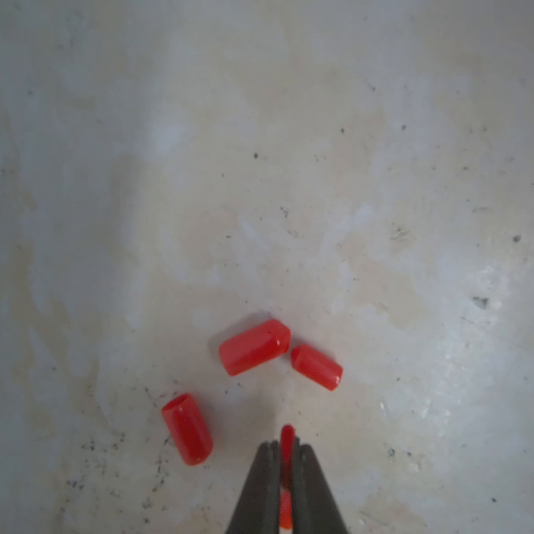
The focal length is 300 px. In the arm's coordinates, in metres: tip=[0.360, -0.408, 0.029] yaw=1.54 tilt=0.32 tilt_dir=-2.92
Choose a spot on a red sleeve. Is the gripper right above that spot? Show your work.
Red sleeve: pixel (286, 434)
Where the gripper would land: (273, 447)
Gap right in the picture: about 0.004 m
Gap up in the picture: about -0.002 m
Picture right, in the arm's axes = (cos(yaw), sin(yaw)) = (cos(1.54), sin(1.54)) = (0.031, 1.000)
Picture up, in the arm's axes = (-sin(yaw), cos(yaw)) = (-1.000, 0.031)
Move = gap right * picture right + gap up * picture up = 0.004 * (0.031, 1.000) + (-0.002) * (-1.000, 0.031) = (0.002, 0.004) m
New position = tip + move = (0.360, -0.408) + (0.002, 0.004) = (0.362, -0.404) m
Length of the move = sqrt(0.002^2 + 0.004^2) = 0.004 m
Lined up (within 0.02 m)? 0.004 < 0.02, so yes
